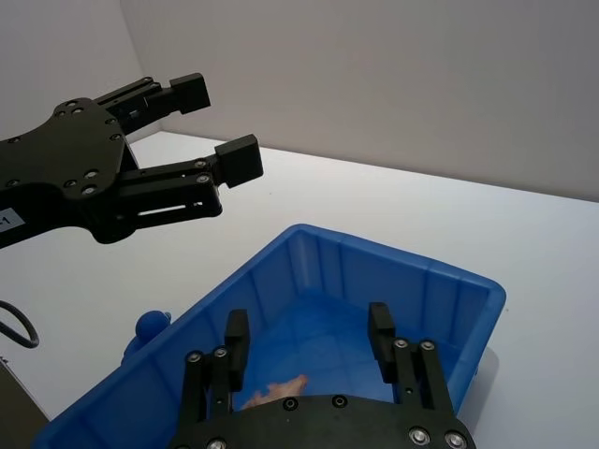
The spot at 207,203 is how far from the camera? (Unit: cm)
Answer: 15.5
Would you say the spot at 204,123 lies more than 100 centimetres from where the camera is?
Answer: no
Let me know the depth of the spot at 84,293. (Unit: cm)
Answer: 41.8
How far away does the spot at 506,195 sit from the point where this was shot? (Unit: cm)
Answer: 46.1
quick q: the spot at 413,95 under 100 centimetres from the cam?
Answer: yes
